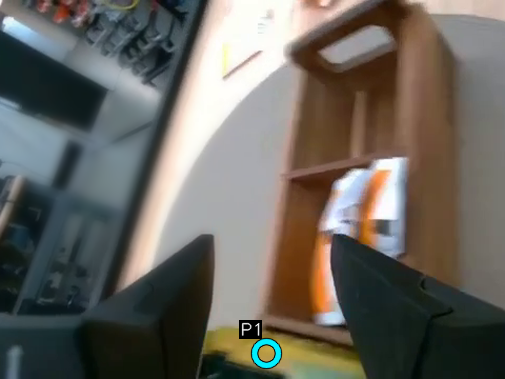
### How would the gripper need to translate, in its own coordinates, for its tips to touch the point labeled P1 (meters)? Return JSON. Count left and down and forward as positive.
{"left_m": 0.000, "down_m": 0.059, "forward_m": 0.016}

